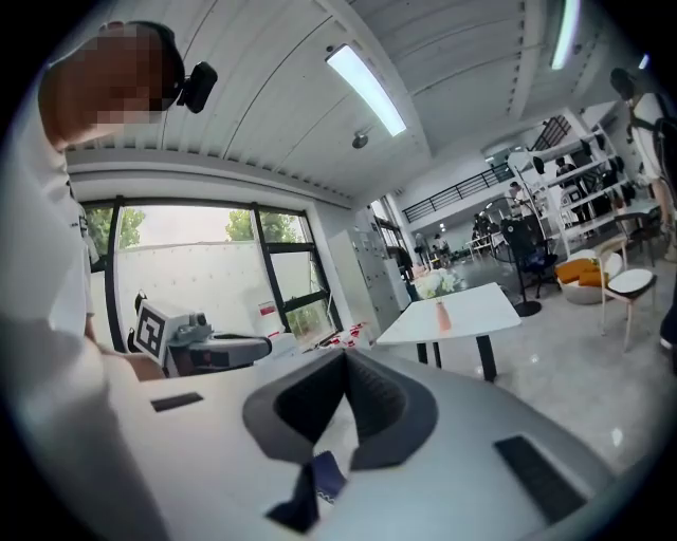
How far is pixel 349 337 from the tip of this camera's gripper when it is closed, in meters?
1.838

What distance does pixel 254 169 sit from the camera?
1681 mm

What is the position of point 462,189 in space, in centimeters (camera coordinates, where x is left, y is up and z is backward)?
(-306.3, 206.1, -334.6)

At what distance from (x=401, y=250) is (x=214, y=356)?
4.516 m

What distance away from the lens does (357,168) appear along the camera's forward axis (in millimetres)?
2486

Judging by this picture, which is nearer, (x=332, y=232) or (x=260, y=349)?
(x=260, y=349)

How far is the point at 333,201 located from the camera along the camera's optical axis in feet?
9.602

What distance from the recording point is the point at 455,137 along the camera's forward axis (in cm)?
204.7

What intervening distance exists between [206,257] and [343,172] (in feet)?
7.801

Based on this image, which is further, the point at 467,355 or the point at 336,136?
the point at 336,136

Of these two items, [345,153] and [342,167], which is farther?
[342,167]

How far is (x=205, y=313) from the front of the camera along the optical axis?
4.136 ft

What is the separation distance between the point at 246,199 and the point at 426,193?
4308 millimetres

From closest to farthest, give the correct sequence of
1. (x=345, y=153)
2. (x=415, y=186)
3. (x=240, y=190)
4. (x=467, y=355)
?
(x=467, y=355)
(x=240, y=190)
(x=345, y=153)
(x=415, y=186)

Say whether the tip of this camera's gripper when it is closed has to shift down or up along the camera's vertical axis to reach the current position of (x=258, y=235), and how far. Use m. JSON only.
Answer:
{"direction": "up", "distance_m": 0.492}

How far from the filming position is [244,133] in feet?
3.967

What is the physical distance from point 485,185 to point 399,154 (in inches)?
104.97

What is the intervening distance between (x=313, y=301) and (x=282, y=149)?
215.1 cm

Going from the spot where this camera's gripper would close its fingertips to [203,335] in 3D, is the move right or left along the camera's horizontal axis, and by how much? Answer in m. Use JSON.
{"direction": "left", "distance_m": 0.201}

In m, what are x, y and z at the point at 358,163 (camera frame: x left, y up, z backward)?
(-0.215, 1.745, -2.351)

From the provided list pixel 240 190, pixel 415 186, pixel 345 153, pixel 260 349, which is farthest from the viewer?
pixel 415 186

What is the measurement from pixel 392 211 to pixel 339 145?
3022 mm

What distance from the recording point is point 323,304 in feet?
8.476

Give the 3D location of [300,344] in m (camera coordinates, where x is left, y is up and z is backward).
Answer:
(0.613, -1.065, -2.051)

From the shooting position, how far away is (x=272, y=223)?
223.7 centimetres

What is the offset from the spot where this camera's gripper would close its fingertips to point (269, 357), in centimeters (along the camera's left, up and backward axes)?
(58.6, -64.6, -97.9)

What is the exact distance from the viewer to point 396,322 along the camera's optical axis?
1.032m
